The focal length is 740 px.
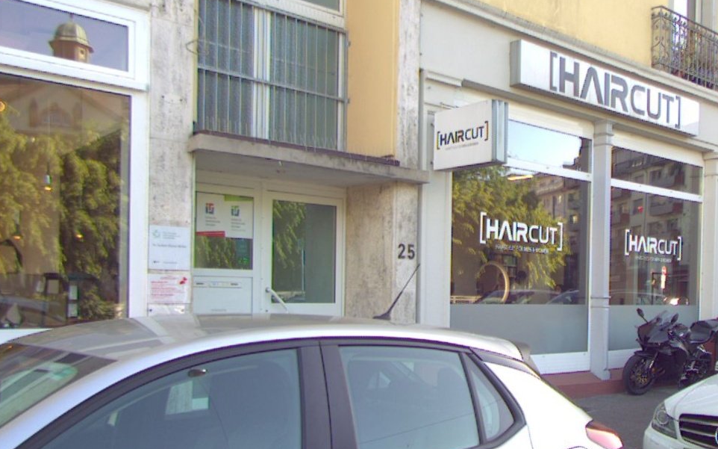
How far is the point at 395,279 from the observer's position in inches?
302

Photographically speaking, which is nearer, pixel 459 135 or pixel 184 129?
pixel 184 129

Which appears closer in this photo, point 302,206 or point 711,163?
point 302,206

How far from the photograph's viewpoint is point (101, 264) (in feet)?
24.5

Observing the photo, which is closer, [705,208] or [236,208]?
[236,208]

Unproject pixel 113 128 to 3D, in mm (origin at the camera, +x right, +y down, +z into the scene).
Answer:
(-2236, -830, 7214)

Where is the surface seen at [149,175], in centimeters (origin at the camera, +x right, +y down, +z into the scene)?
(-169, -37, 632)

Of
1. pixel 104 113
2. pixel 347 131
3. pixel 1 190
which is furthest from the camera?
pixel 1 190

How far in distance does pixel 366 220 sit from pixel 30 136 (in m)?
4.64

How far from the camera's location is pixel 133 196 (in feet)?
20.6

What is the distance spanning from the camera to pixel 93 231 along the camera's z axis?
7694 millimetres

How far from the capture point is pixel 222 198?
7.62 meters

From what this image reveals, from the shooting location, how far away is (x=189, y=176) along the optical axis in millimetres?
6477

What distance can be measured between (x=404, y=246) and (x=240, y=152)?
1979 mm

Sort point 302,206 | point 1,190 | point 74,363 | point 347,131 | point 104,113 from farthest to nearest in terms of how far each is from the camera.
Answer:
point 1,190 > point 302,206 > point 347,131 > point 104,113 > point 74,363

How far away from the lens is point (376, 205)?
26.4 feet

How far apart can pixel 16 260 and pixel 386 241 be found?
5055 millimetres

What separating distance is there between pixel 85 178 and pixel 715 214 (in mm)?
9313

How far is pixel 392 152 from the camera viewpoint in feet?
26.0

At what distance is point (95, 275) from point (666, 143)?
27.8 feet

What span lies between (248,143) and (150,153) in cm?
80

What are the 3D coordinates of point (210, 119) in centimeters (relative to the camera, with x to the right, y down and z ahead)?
(-142, -96, 752)

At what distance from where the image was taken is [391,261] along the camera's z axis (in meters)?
7.74
